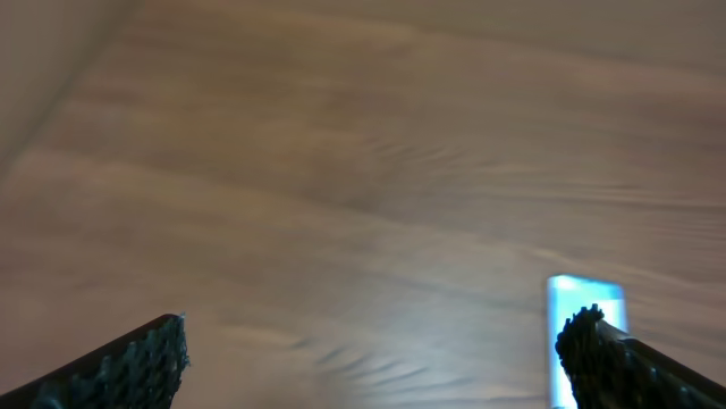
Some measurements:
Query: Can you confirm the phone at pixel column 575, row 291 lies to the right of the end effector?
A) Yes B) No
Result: A) Yes
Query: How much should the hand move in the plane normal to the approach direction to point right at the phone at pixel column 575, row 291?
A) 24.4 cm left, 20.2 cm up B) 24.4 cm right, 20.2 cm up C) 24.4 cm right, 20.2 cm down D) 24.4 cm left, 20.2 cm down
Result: C) 24.4 cm right, 20.2 cm down
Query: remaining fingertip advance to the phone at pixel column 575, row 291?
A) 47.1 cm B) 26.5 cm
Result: B) 26.5 cm
